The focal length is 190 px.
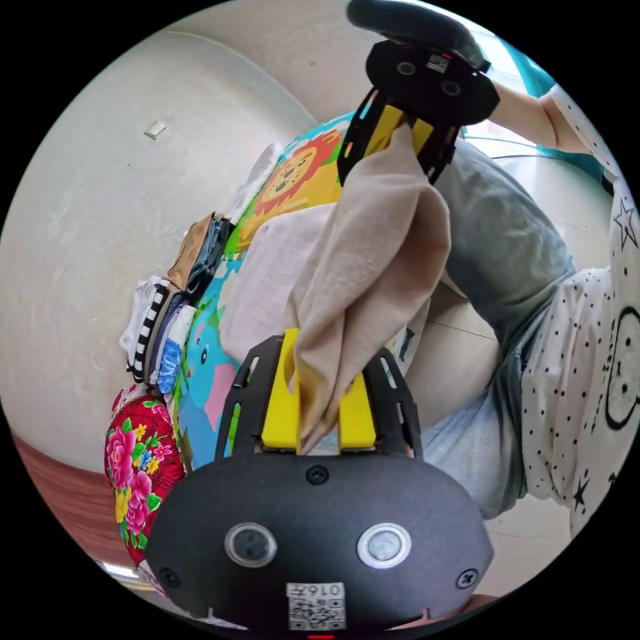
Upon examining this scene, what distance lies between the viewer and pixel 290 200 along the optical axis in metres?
0.44

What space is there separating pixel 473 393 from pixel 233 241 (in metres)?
1.12

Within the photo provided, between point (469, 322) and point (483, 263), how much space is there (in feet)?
1.53

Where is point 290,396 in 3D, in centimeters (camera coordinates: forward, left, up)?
(7.6, 1.4, -3.0)

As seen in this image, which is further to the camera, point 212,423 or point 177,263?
point 177,263

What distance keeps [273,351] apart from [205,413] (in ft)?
1.56

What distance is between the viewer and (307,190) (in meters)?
0.40

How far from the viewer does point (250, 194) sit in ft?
2.20

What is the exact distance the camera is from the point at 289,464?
0.05 m

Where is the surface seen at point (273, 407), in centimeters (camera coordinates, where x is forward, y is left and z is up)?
(7.1, 2.0, -3.3)

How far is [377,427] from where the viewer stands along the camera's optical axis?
6.4 cm

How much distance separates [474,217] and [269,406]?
0.43 meters

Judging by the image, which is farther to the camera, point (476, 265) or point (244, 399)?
point (476, 265)

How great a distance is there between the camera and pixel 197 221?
820 millimetres

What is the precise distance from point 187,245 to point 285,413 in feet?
3.26

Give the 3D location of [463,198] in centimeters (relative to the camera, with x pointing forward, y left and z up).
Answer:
(24.9, -27.1, 24.5)

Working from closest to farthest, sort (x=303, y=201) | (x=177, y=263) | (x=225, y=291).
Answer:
(x=303, y=201) < (x=225, y=291) < (x=177, y=263)

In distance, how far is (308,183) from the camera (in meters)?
0.41

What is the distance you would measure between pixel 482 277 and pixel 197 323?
35.07 inches

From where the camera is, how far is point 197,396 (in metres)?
0.47

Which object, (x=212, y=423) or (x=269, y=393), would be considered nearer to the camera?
(x=269, y=393)

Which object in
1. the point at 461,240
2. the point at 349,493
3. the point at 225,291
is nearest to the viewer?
the point at 349,493

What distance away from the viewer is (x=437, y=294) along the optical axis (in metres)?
0.76
